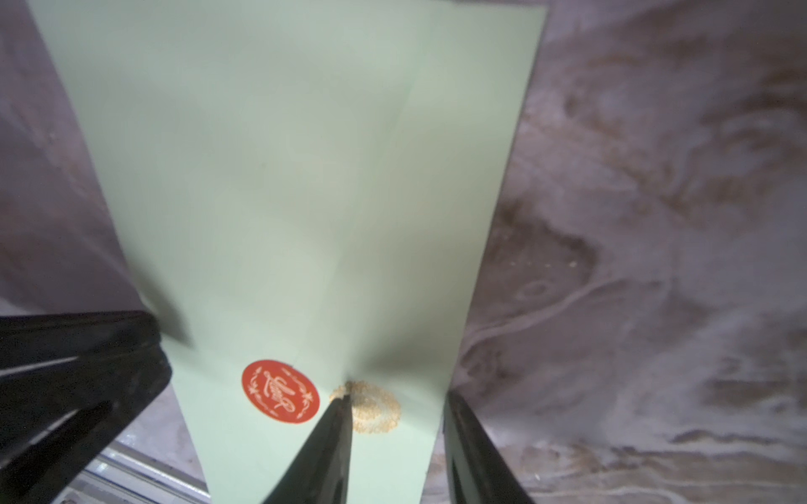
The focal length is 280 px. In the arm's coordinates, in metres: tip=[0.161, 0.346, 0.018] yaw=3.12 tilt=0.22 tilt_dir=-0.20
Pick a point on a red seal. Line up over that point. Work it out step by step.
Red seal: at (281, 392)
Spot straight below the gripper: (400, 405)
Offset right in the picture ≈ -0.046 m
Offset up in the picture ≈ -0.003 m
Picture right, in the arm's axes = (cos(yaw), sin(yaw)) = (cos(3.12), sin(3.12)) = (-1.000, 0.022)
Picture up, in the arm's axes = (-sin(yaw), cos(yaw)) = (-0.022, -1.000)
Move = offset right * picture right + offset up * picture up = -0.046 * (-1.000, 0.022) + (-0.003) * (-0.022, -1.000) = (0.046, 0.002) m
New position = tip + move = (0.161, 0.346) + (0.046, 0.002) = (0.207, 0.348) m
Distance to move = sqrt(0.046^2 + 0.002^2) = 0.046 m
Lined up to begin with (within 0.02 m)? 0.046 >= 0.02, so no
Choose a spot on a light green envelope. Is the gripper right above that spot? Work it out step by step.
Light green envelope: at (298, 133)
Spot straight below the gripper: (400, 405)
Offset right in the picture ≈ -0.025 m
Offset up in the picture ≈ 0.081 m
Picture right, in the arm's axes = (cos(yaw), sin(yaw)) = (cos(3.12), sin(3.12)) = (-1.000, 0.022)
Picture up, in the arm's axes = (-sin(yaw), cos(yaw)) = (-0.022, -1.000)
Move = offset right * picture right + offset up * picture up = -0.025 * (-1.000, 0.022) + 0.081 * (-0.022, -1.000) = (0.023, -0.082) m
New position = tip + move = (0.161, 0.346) + (0.023, -0.082) = (0.184, 0.264) m
Distance to move = sqrt(0.023^2 + (-0.082)^2) = 0.085 m
Lined up (within 0.02 m)? 0.085 >= 0.02, so no
